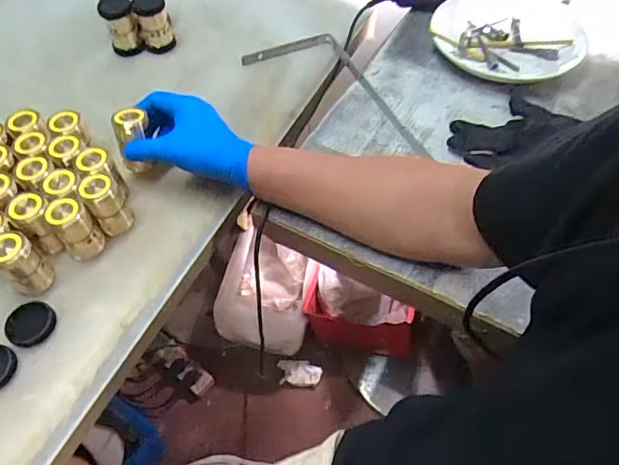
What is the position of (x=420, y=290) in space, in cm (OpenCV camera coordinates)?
(11.1, 5.8, 50.4)

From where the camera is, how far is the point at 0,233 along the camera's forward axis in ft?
1.597

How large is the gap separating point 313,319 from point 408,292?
26.73 inches

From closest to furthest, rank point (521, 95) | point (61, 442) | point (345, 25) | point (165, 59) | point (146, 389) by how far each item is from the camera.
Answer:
point (61, 442)
point (521, 95)
point (165, 59)
point (345, 25)
point (146, 389)

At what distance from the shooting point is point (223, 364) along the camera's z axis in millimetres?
1236

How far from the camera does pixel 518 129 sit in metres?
0.569

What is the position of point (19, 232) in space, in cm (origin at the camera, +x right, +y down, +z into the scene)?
(-27.9, 0.0, 48.6)

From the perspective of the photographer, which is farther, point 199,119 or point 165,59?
point 165,59

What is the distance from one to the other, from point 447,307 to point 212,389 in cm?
84.6

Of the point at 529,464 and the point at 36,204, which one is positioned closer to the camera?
the point at 529,464

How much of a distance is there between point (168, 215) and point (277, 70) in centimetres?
25.7

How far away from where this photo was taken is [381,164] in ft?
1.664

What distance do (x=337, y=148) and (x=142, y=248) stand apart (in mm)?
253

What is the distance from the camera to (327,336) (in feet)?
3.906

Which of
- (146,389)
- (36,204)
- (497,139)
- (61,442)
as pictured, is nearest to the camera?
(61,442)

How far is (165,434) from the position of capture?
1.128 meters

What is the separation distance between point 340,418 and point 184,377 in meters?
0.380

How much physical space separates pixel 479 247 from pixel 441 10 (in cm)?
38.7

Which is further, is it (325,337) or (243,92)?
(325,337)

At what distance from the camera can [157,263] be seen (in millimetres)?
532

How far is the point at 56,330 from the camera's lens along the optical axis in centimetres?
48.7

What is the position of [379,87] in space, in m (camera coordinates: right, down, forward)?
(0.092, -0.191, 0.663)

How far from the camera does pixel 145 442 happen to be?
1.099 meters
